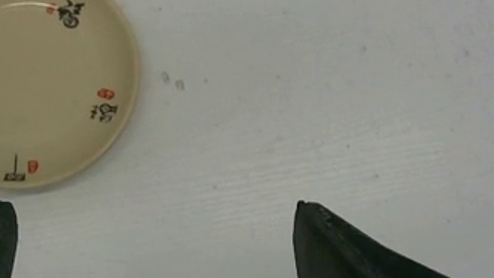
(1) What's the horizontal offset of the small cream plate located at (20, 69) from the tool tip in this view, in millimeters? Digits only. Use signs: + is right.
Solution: -97
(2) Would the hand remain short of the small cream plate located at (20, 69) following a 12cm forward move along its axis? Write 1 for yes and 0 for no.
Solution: 1
